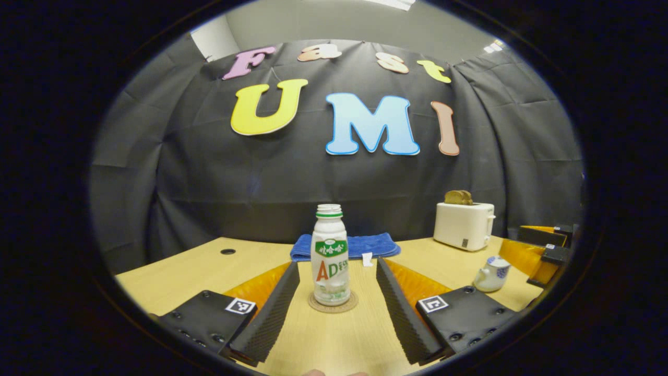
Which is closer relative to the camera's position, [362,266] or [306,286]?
[306,286]

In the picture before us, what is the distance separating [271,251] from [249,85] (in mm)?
831

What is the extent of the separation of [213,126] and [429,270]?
100.2 centimetres

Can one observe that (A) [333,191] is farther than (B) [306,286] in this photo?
Yes

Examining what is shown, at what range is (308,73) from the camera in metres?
0.575

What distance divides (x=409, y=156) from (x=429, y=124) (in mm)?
211

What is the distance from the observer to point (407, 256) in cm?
43.2

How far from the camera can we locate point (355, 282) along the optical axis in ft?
1.058

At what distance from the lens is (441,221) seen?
0.497 meters

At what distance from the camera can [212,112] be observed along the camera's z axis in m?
0.568

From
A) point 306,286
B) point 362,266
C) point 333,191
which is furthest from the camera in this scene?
point 333,191

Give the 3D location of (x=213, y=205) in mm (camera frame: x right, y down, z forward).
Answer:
(-494, 68, 555)

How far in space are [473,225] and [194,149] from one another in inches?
44.82

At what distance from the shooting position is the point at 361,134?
55.6 centimetres

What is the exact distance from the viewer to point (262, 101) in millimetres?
568

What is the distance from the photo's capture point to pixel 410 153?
55.6 centimetres

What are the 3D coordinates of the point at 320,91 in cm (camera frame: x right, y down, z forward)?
(-5.7, -46.3, 56.9)

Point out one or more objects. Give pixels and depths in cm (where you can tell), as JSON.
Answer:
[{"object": "white water bottle", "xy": [329, 256]}, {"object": "round coaster", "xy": [333, 308], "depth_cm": 22.4}, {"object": "folded blue towel", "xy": [371, 246], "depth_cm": 48.6}, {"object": "small white teapot", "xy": [491, 273]}, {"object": "wooden table", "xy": [198, 272]}]
